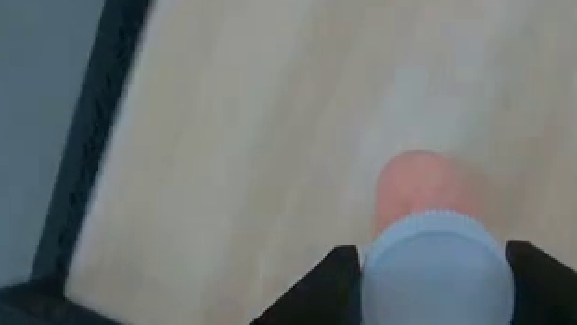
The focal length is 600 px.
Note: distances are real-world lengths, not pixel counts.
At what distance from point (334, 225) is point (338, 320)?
0.11 m

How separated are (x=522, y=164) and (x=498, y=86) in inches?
0.94

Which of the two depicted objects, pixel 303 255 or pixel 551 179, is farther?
pixel 303 255

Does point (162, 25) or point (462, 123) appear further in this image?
point (162, 25)

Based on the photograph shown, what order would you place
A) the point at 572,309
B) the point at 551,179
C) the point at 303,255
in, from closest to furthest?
the point at 572,309
the point at 551,179
the point at 303,255

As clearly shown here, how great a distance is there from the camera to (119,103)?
211 millimetres

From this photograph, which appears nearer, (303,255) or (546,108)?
(546,108)

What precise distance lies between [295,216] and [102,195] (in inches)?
2.59

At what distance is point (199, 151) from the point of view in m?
0.20

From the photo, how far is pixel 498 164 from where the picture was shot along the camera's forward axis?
169 millimetres

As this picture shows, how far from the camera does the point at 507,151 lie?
0.17 m

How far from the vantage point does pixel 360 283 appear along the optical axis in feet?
0.32

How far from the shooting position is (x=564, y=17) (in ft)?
0.54

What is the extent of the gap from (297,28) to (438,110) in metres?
0.05

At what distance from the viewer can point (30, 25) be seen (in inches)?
51.26

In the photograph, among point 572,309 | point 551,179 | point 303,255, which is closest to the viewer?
point 572,309

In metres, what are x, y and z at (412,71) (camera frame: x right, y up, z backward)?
(0.037, 0.027, -0.177)

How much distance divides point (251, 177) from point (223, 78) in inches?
1.27

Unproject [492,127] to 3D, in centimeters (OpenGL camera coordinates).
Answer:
(6.0, 1.0, -17.0)

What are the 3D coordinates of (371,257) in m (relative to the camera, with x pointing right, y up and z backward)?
(0.014, -0.015, -0.097)

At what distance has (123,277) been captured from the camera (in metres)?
0.20

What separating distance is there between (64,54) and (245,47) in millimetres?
1181

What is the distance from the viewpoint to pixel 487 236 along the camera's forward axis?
95 millimetres
